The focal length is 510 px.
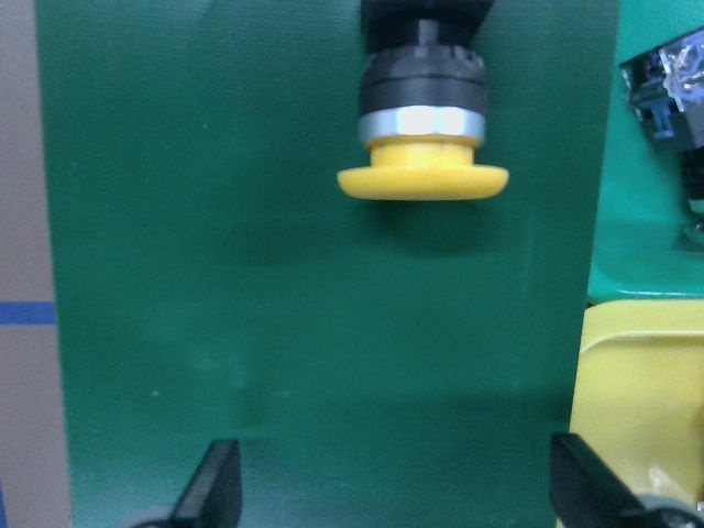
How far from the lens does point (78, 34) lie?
127 millimetres

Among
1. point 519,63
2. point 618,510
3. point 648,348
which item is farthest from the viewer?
point 648,348

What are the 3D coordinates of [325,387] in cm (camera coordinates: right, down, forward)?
(-0.9, 3.6, 15.0)

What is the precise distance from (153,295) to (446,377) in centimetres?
8.7

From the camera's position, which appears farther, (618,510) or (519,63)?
(519,63)

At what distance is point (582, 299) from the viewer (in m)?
0.149

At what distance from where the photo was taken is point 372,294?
0.146 metres

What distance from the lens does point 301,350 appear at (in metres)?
0.148

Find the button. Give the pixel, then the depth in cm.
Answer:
(424, 121), 11.2 cm

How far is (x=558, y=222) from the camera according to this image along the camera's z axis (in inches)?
5.68

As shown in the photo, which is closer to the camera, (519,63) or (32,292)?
(519,63)

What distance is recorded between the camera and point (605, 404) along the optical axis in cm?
22.9

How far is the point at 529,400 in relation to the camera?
0.505 feet

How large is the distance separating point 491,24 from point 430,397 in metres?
0.105

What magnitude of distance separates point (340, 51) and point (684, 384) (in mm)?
211

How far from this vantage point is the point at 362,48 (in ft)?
0.437

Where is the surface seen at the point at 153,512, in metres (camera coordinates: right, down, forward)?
(-0.060, 0.074, 0.152)

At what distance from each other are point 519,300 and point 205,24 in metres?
0.113
